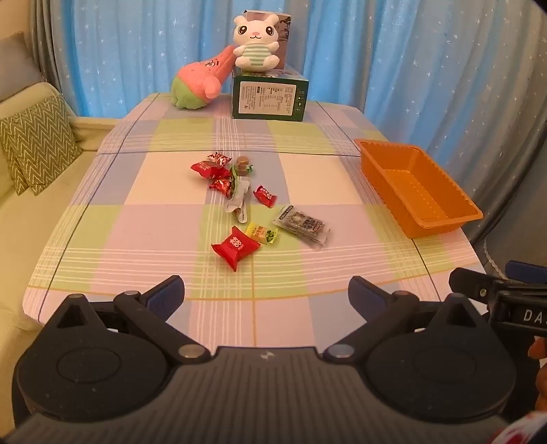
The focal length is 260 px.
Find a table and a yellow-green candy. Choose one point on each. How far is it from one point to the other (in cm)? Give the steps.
Table: at (137, 219), depth ≈ 38.3 cm
Yellow-green candy: at (262, 234), depth ≈ 37.6 cm
Offset across the image ≈ 20.7 cm
Depth offset = 38.3 − 37.6 = 0.7 cm
Distance = √(offset across the image² + depth offset²) = √(20.7² + 0.7²) = 20.7 cm
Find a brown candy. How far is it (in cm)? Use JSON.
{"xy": [243, 161], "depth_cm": 51.2}
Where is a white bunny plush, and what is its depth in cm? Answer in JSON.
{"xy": [255, 43], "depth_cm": 57.3}
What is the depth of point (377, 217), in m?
0.452
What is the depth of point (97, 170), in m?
0.459
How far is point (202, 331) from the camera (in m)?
0.273
